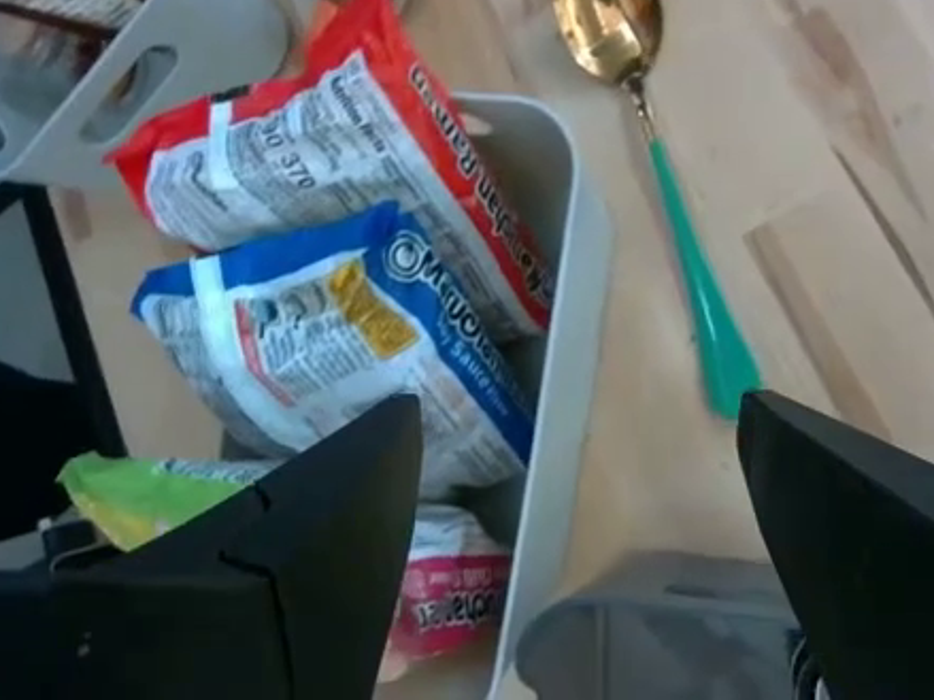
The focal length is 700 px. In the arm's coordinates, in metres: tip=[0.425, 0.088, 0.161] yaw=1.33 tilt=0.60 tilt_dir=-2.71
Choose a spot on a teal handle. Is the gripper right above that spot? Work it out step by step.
Teal handle: at (730, 369)
Spot straight below the gripper: (733, 401)
Error right in the picture ≈ -0.001 m
Error up in the picture ≈ 0.012 m
Picture right, in the arm's axes = (cos(yaw), sin(yaw)) = (cos(1.33), sin(1.33)) = (0.238, 0.971)
Picture up, in the arm's axes = (-sin(yaw), cos(yaw)) = (-0.971, 0.238)
Move = error right × picture right + error up × picture up = -0.001 × (0.238, 0.971) + 0.012 × (-0.971, 0.238) = (-0.012, 0.002) m
Target = tip + move = (0.425, 0.088) + (-0.012, 0.002) = (0.413, 0.090) m
Length of the move = √((-0.012)² + 0.002²) = 0.012 m
Lined up (within 0.02 m)? 0.012 < 0.02, so yes
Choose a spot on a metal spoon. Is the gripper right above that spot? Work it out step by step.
Metal spoon: at (607, 5)
Spot straight below the gripper: (733, 401)
Error right in the picture ≈ -0.039 m
Error up in the picture ≈ 0.150 m
Picture right, in the arm's axes = (cos(yaw), sin(yaw)) = (cos(1.33), sin(1.33)) = (0.238, 0.971)
Picture up, in the arm's axes = (-sin(yaw), cos(yaw)) = (-0.971, 0.238)
Move = error right × picture right + error up × picture up = -0.039 × (0.238, 0.971) + 0.150 × (-0.971, 0.238) = (-0.155, -0.002) m
Target = tip + move = (0.425, 0.088) + (-0.155, -0.002) = (0.270, 0.086) m
Length of the move = √((-0.155)² + (-0.002)²) = 0.155 m
Lined up (within 0.02 m)? 0.155 ≥ 0.02, so no
